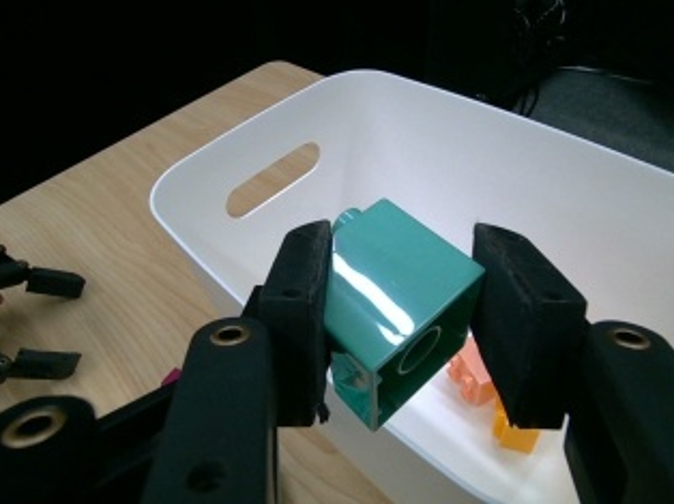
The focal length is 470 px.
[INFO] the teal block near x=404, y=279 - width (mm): 33
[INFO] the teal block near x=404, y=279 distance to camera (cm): 9
